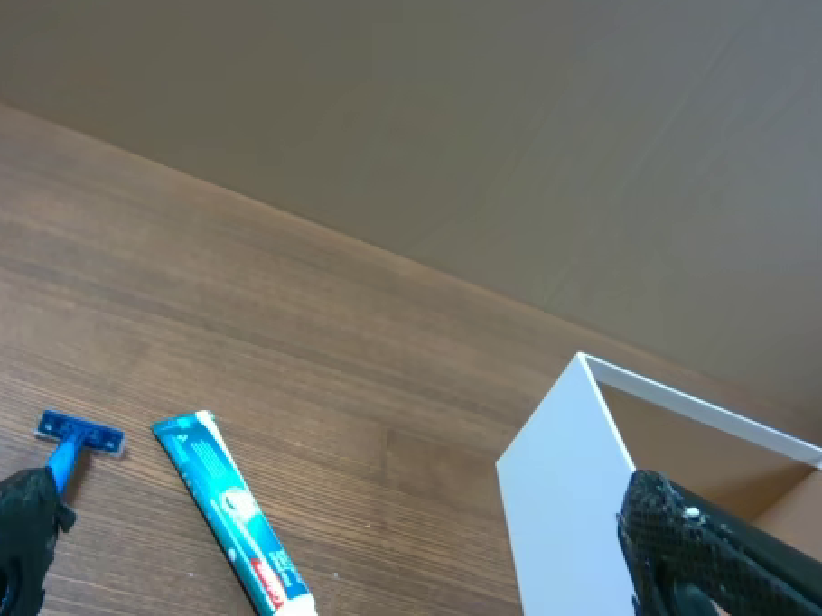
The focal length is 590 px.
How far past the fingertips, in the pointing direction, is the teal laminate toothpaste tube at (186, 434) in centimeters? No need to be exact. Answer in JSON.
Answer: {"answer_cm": 17}
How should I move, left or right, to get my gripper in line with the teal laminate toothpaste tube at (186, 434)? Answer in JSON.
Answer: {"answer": "left"}
